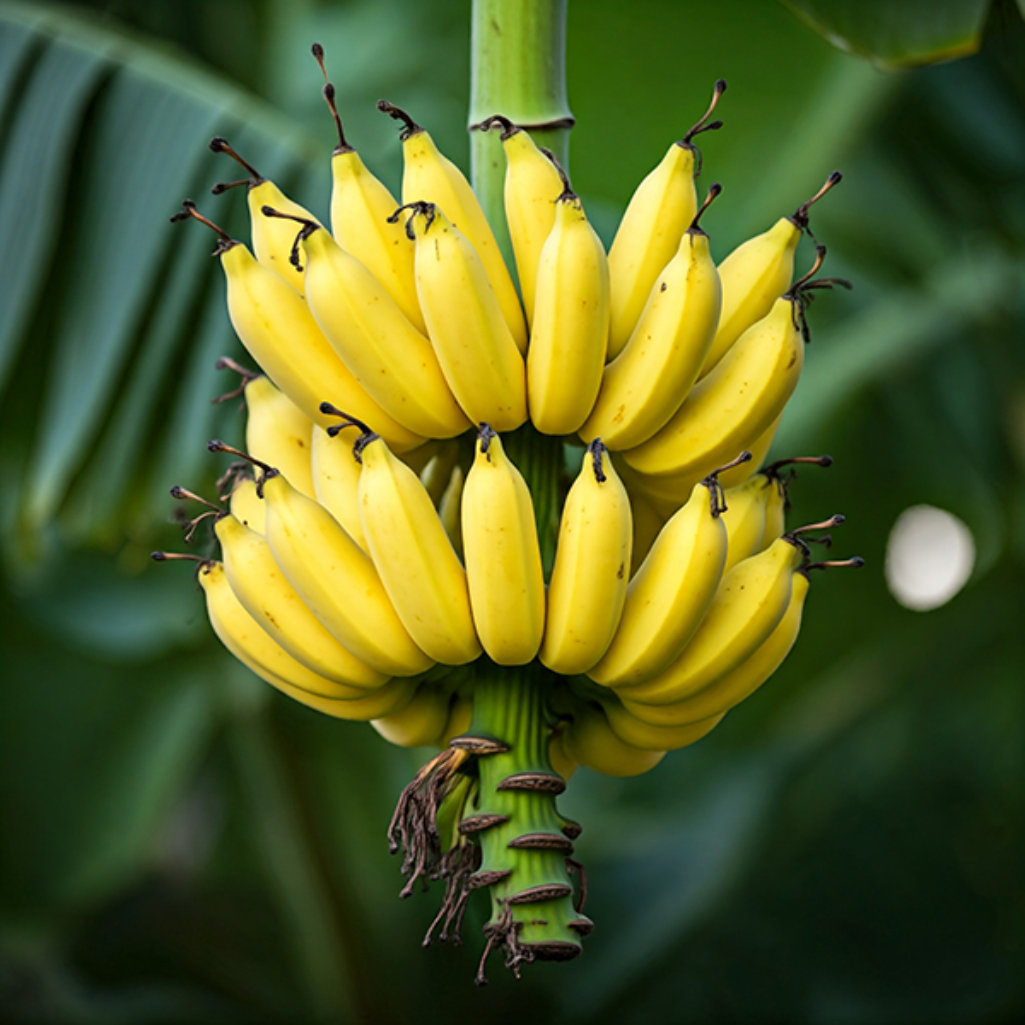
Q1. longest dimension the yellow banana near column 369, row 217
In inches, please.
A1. ~6.1 inches

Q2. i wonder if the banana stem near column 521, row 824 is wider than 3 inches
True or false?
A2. false

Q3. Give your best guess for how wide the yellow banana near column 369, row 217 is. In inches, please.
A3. ~1.4 inches

